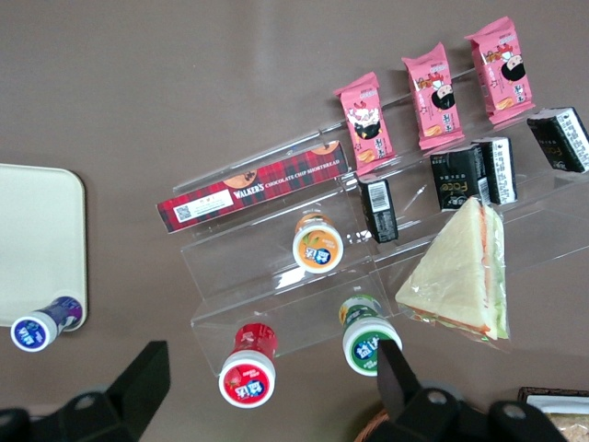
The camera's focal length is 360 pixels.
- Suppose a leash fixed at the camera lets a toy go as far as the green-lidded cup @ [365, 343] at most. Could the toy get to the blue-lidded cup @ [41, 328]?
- No.
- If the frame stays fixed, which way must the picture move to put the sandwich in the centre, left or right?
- Left.
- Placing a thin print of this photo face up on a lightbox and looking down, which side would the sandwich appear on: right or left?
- Right.
